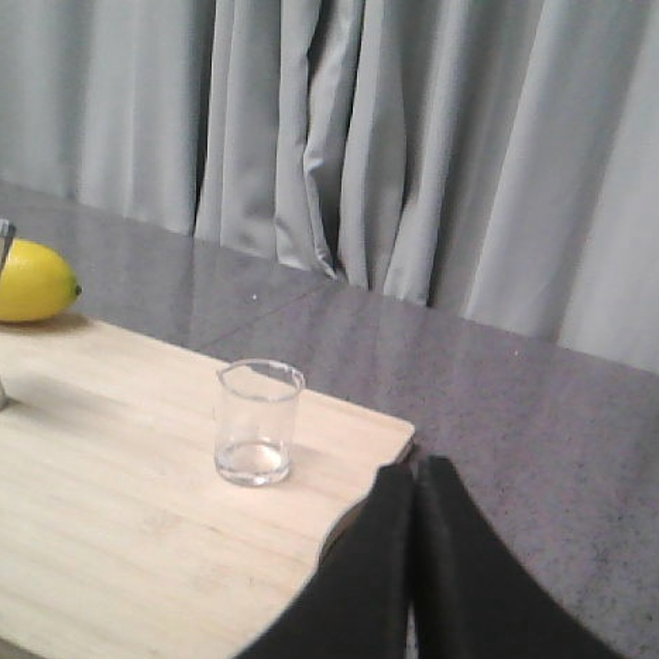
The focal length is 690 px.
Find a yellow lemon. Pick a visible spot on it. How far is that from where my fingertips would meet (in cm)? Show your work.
Where the fingertips would meet: pixel (424, 511), depth: about 11.7 cm
Yellow lemon: pixel (37, 282), depth: about 50.5 cm
Ahead = object depth - fingertip depth = 50.5 - 11.7 = 38.8 cm
Right of the fingertips: about -27.8 cm
Down from the fingertips: about -6.1 cm
Total distance = sqrt(ahead^2 + right^2 + down^2) = sqrt(38.8^2 + (-27.8)^2 + (-6.1)^2) = 48.1 cm
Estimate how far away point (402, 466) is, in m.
0.112
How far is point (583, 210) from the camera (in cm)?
76.1
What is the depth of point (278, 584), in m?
0.331
